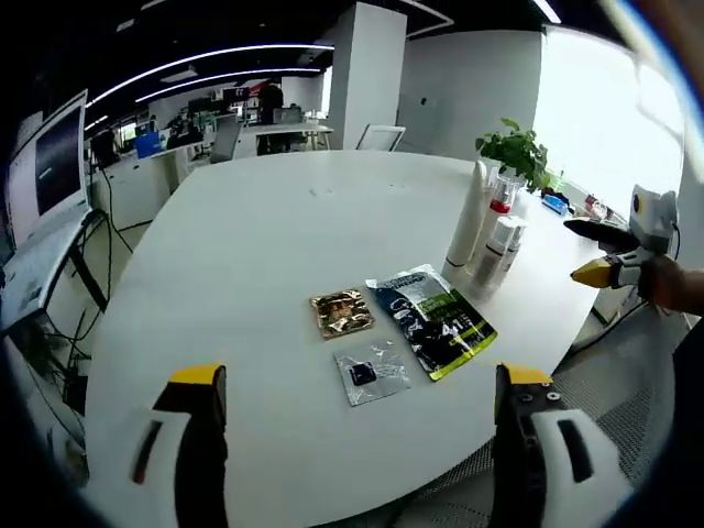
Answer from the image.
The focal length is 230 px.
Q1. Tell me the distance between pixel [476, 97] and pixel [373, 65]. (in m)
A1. 1.31 m

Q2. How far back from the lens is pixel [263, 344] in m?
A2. 0.23 m

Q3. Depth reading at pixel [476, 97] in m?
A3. 1.99 m

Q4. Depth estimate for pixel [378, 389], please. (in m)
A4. 0.20 m

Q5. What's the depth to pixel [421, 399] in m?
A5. 0.19 m

